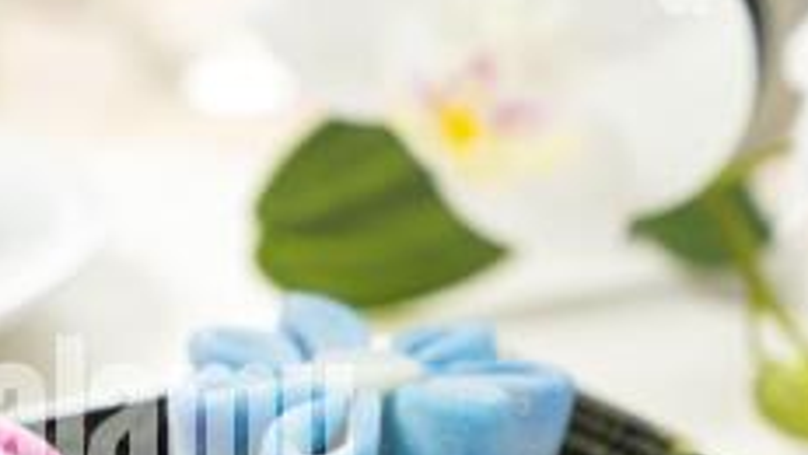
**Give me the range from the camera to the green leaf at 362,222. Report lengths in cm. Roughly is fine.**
64 cm.

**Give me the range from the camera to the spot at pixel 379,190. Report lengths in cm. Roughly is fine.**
64 cm.

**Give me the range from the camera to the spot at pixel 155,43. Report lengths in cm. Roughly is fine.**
92 cm.

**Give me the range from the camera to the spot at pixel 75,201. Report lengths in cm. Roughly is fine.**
71 cm.

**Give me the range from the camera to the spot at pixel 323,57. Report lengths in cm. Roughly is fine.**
63 cm.

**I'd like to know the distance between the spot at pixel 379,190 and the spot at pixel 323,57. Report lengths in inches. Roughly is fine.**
1 in.

